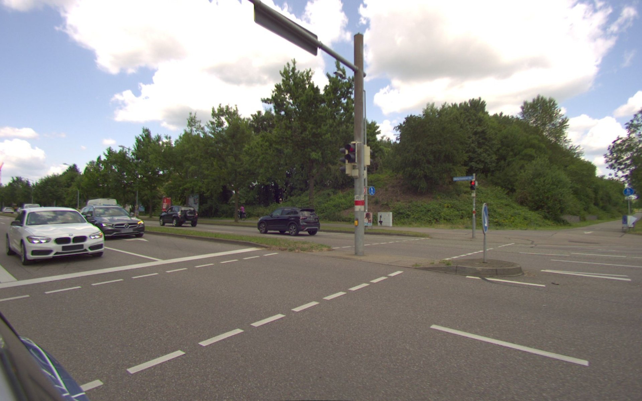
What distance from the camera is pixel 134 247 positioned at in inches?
448

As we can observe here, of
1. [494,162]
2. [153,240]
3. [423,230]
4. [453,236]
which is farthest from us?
[494,162]

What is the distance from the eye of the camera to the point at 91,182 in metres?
58.9

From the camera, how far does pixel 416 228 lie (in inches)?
994

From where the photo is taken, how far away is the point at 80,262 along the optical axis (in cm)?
855

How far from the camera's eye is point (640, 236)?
2098cm

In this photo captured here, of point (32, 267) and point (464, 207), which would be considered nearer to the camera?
point (32, 267)

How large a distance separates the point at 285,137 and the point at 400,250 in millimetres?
14549

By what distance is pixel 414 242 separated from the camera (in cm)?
1535

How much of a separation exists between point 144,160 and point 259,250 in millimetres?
38048

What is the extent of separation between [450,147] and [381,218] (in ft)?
34.3

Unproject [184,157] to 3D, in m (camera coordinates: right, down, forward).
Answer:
(-14.41, -4.49, 36.62)

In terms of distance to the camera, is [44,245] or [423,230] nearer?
[44,245]

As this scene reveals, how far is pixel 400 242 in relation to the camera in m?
15.2

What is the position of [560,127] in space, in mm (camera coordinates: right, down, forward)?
(32233, -9232, 43932)

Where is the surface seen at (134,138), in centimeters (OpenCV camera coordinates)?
(-2453, -808, 4522)

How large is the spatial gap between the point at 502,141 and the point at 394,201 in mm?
24524

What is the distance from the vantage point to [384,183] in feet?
120

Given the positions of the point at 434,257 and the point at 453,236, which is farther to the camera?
the point at 453,236

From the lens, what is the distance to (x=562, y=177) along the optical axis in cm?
3571

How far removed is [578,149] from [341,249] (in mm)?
48834

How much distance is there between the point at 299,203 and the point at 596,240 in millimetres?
26913

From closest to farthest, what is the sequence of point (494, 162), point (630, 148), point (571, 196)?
1. point (630, 148)
2. point (571, 196)
3. point (494, 162)
